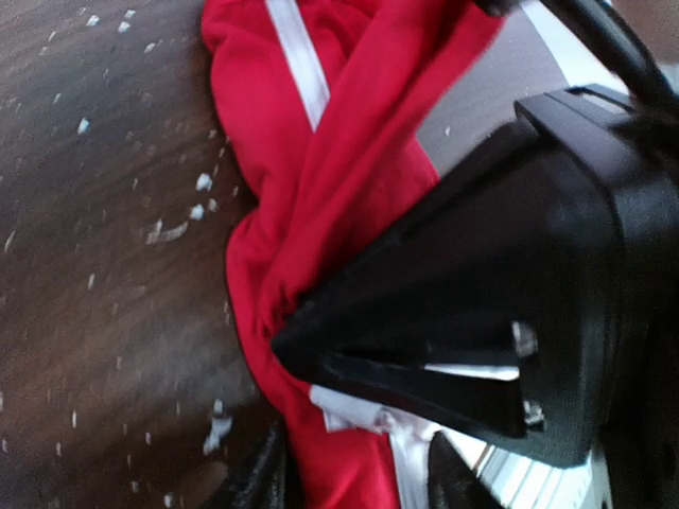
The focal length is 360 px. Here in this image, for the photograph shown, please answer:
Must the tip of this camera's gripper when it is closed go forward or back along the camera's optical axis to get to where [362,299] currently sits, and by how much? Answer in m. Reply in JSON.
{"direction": "back", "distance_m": 0.028}

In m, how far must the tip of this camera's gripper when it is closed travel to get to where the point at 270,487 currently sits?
0.026

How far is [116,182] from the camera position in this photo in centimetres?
8.3

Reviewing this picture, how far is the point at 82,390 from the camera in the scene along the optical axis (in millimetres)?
69

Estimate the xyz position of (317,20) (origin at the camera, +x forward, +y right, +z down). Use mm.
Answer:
(115, -12, -94)

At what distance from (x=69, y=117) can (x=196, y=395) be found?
0.292ft

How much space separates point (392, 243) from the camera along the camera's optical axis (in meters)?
0.075

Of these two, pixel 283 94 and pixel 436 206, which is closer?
pixel 436 206

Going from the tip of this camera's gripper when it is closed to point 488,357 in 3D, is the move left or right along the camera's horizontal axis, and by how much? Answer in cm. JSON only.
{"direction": "right", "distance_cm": 3.6}

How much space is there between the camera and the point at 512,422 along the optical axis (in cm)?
6.7

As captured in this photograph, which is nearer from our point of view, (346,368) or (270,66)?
(346,368)

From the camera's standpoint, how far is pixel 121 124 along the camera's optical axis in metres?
0.086

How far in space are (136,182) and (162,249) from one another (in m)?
0.021

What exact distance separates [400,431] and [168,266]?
8.2cm

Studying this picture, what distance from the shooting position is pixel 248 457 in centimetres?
7.5

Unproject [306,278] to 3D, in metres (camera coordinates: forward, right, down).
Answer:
(0.088, -0.011, 0.003)

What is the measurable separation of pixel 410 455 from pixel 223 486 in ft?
0.200

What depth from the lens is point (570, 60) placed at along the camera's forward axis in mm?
387

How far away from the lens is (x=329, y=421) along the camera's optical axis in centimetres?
9.6

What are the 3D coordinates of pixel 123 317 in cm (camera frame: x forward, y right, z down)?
(8.0, -5.9, 1.4)

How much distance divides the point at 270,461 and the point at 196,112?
106 millimetres

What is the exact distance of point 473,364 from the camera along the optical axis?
89mm

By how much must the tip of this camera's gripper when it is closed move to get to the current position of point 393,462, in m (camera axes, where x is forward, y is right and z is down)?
(0.005, 0.013, 0.009)

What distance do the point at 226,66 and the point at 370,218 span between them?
0.070m
